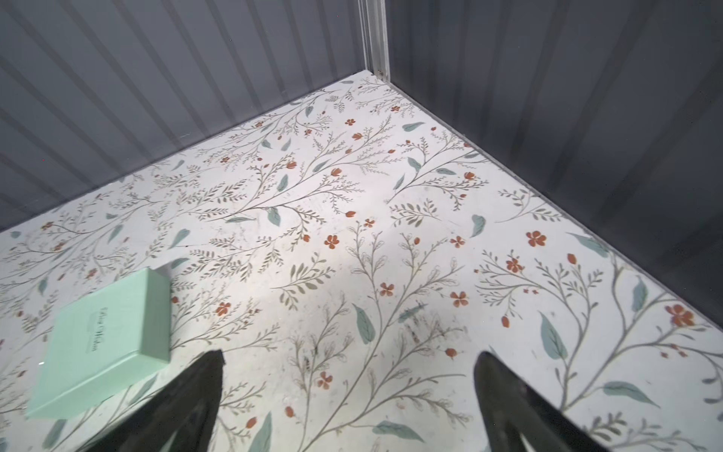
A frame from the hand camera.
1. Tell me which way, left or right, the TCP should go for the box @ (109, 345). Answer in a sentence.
To line up with the box, the gripper must shift left.
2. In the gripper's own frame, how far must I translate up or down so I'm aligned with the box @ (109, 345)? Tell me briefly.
You'd move 9.7 centimeters down.
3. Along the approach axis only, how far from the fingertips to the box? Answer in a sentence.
The fingertips would come level with the box after a forward move of 8.5 centimeters.
